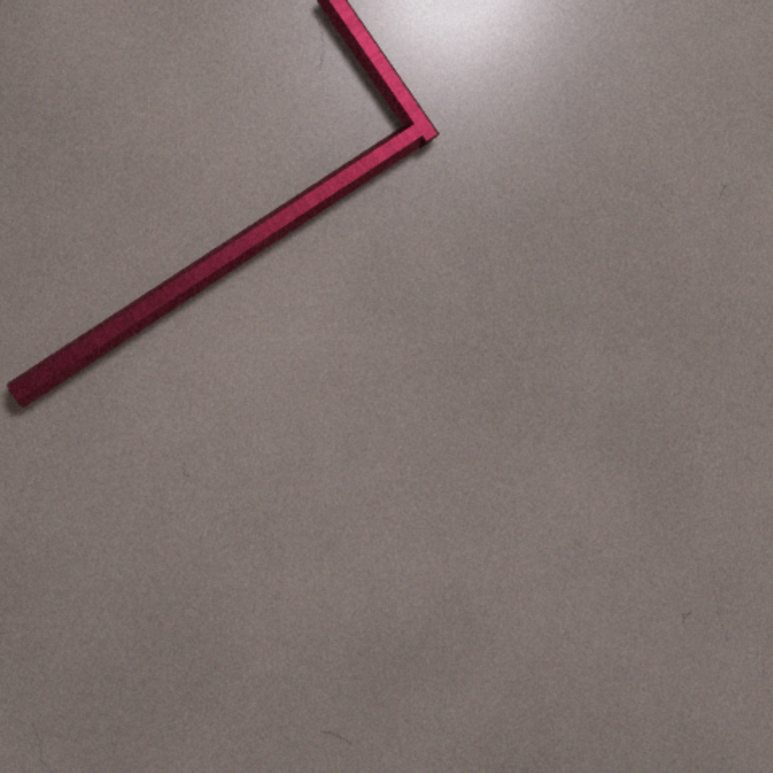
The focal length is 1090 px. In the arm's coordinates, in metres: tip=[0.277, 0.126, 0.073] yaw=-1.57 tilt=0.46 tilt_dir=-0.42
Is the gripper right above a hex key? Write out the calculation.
Hex key: pixel (258, 231)
Going straight down, the gripper lands at: (292, 627)
Offset right in the image ≈ -0.007 m
Offset up in the image ≈ 0.067 m
Image right, in the arm's axes = (cos(yaw), sin(yaw)) = (cos(-1.57), sin(-1.57)) = (0.001, -1.000)
Image up, in the arm's axes = (-sin(yaw), cos(yaw)) = (1.000, 0.001)
Move = offset right × image right + offset up × image up = -0.007 × (0.001, -1.000) + 0.067 × (1.000, 0.001) = (0.067, 0.007) m
New position = tip + move = (0.277, 0.126) + (0.067, 0.007) = (0.344, 0.133) m
Length of the move = √(0.067² + 0.007²) = 0.067 m
Lined up (within 0.02 m)? 0.067 ≥ 0.02, so no
